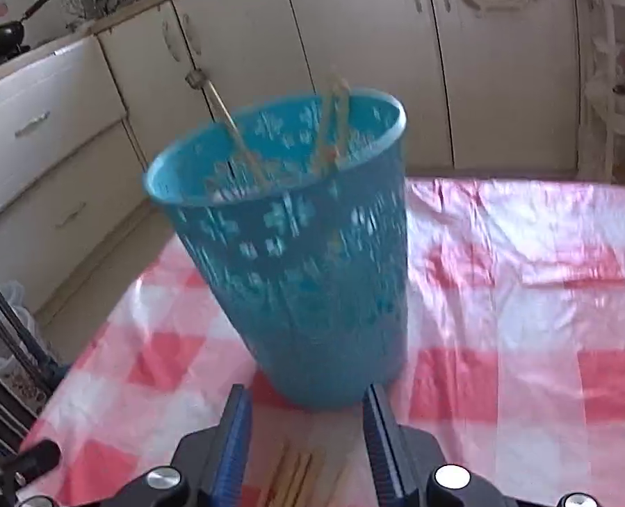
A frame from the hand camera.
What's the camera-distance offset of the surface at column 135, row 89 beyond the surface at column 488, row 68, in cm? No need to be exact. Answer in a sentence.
Depth-wise, the surface at column 135, row 89 exceeds the surface at column 488, row 68 by 37 centimetres.
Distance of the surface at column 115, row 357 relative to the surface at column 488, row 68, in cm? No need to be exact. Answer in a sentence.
The actual distance between the surface at column 488, row 68 and the surface at column 115, row 357 is close to 104 centimetres.
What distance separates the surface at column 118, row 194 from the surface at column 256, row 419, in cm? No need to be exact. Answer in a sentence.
The segment joining the surface at column 118, row 194 and the surface at column 256, row 419 has a length of 139 centimetres.
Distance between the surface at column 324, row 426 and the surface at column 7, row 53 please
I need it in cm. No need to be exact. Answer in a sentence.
Going straight from the surface at column 324, row 426 to the surface at column 7, row 53 covers 162 centimetres.
